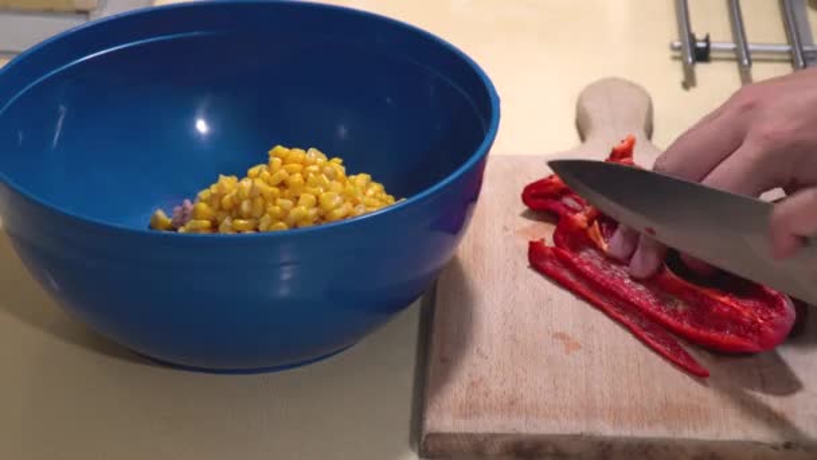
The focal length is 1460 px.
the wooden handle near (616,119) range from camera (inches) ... 36.8
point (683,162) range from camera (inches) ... 31.3
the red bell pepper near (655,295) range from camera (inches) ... 31.0
